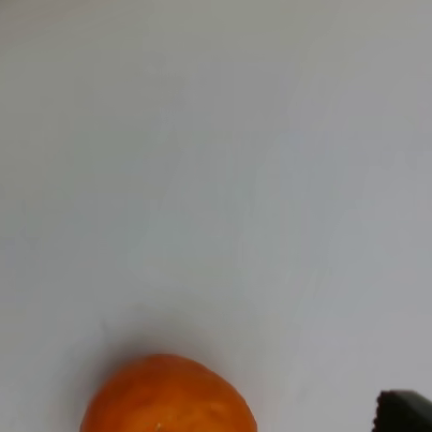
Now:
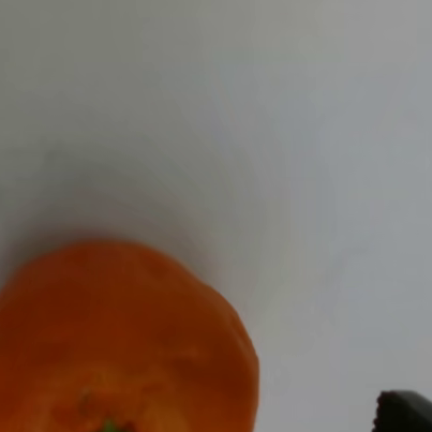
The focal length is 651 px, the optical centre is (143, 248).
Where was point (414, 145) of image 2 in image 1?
[334, 318]
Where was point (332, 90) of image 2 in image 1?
[284, 286]
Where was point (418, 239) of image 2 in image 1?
[344, 376]
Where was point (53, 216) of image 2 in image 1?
[128, 349]
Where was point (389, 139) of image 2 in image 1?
[319, 315]
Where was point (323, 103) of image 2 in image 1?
[279, 292]
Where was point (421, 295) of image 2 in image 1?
[351, 413]
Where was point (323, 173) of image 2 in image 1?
[283, 332]
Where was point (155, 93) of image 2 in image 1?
[187, 283]
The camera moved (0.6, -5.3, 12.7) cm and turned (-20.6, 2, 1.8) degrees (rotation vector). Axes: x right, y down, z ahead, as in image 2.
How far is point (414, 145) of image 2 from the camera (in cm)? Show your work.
Match in image 1: (334, 318)
Lens distortion: small
Without the rotation = (334, 318) rotated by (20.6, -2, -1.8) degrees = (313, 75)
Parallax in x = 313 − 414 = -101 px
Pixels from centre = 313 − 143 = 170 px
Depth = (focal length × move right − pixels from centre × move ahead) / parallax = (651 × 0.6 − 170 × 12.7) / (-101) = (390.6 − 2159) / (-101) = -1768.4 / (-101) = 17.5 cm
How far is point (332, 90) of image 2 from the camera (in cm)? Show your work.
Match in image 1: (284, 286)
Lens distortion: small
Without the rotation = (284, 286) rotated by (20.6, -2, -1.8) degrees = (263, 42)
Parallax in x = 263 − 332 = -69 px
Pixels from centre = 263 − 143 = 120 px
Depth = (focal length × move right − pixels from centre × move ahead) / parallax = (651 × 0.6 − 120 × 12.7) / (-69) = (390.6 − 1524) / (-69) = -1133.4 / (-69) = 16.4 cm
